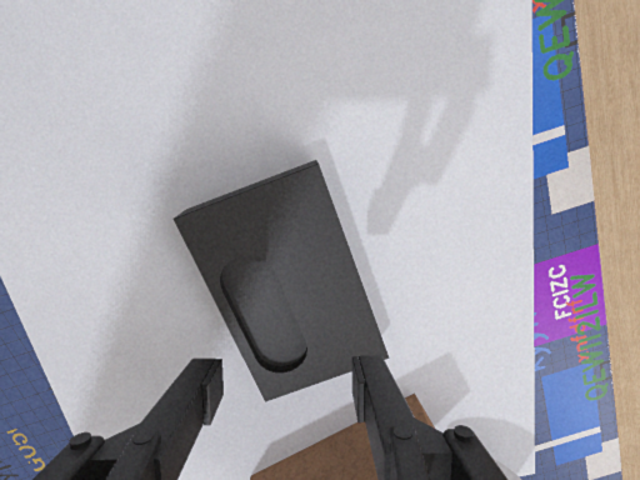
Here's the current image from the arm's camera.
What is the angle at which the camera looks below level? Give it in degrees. approximately 73 degrees
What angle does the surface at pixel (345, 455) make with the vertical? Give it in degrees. approximately 0 degrees
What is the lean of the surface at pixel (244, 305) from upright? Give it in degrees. approximately 90 degrees
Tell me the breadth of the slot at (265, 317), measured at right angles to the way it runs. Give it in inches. approximately 1.2 inches
